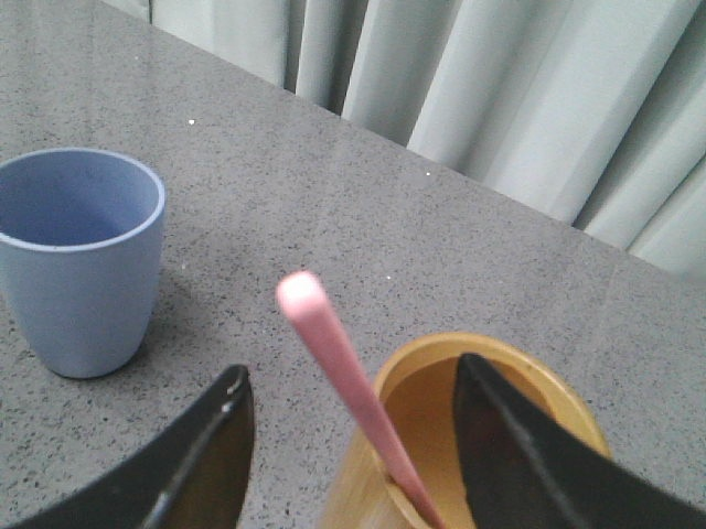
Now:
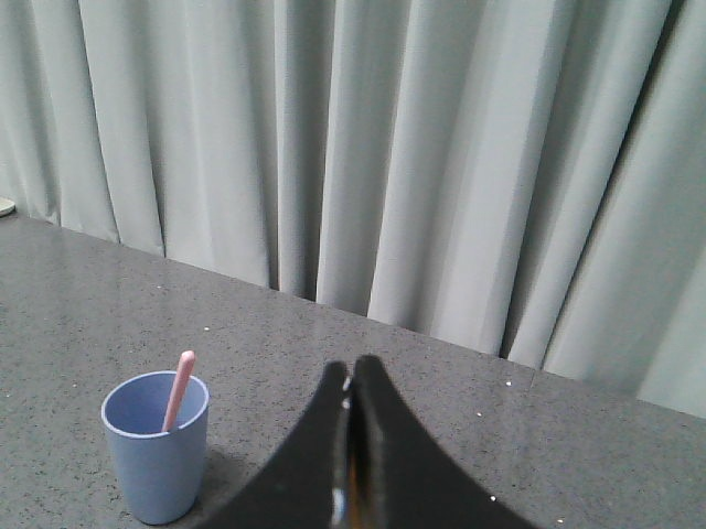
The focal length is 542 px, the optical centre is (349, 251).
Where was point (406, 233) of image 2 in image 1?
[492, 32]
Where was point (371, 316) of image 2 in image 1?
[412, 149]
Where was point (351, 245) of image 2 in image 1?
[405, 43]
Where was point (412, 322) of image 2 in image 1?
[463, 164]
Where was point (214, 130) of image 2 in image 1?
out of view
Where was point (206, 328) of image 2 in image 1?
[191, 122]
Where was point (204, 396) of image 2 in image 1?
[158, 199]
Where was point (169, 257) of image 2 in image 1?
[155, 24]
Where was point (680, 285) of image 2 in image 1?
out of view
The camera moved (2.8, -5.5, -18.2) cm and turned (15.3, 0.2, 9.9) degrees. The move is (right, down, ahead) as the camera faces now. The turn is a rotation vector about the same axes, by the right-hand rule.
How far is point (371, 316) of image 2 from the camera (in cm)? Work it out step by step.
In image 1: (412, 149)
Lens distortion: small
Corrected for the turn = (412, 149) rotated by (-15.3, -0.2, -9.9) degrees = (403, 285)
Parallax in x = 403 - 371 = 32 px
Pixels from centre = 403 - 349 = 54 px
Depth = (focal length · move right - pixels from centre · move ahead) / parallax = (542 · 2.8 - 54 · (-18.2)) / 32 = (1517.6 - (-982.8)) / 32 = 2500.4 / 32 = 78.1 cm
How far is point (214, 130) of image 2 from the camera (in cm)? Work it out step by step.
In image 1: out of view, so can't triangulate
Depth ≈ 76.0 cm
